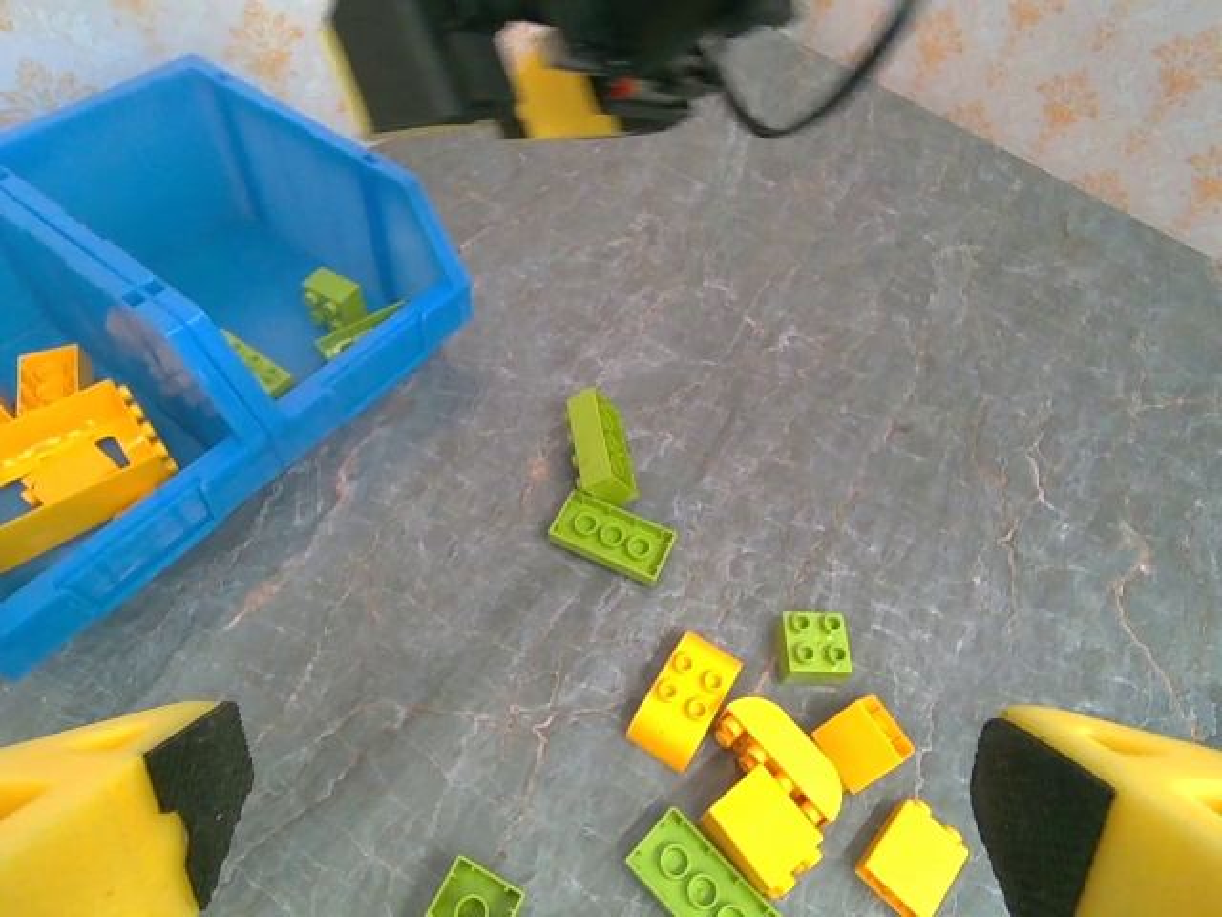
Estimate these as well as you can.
How long is the green brick near (596, 530) please, in m? No need to be exact.
Answer:
0.06 metres
What depth would a depth sensor at the camera report for the green brick near (596, 530), in m? No need to be exact.
Answer:
0.41 metres
how far the green brick near (596, 530) from the blue bin near (197, 186)
Use m. No need to be exact.
Answer:
0.38 metres
